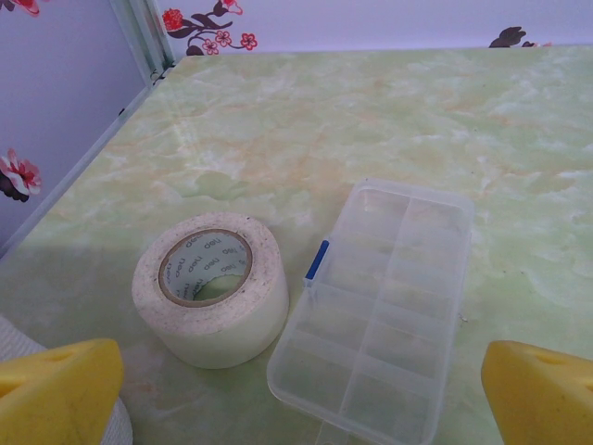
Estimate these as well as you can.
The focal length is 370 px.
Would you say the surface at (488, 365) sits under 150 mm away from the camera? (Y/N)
Y

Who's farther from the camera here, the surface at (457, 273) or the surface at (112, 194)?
surface at (112, 194)

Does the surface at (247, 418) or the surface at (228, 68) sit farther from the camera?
surface at (228, 68)

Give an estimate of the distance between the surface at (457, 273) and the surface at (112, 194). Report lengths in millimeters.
230

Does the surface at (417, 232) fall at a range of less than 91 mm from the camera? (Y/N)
N

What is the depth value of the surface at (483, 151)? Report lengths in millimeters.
247

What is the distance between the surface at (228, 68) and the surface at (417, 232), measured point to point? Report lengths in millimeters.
282

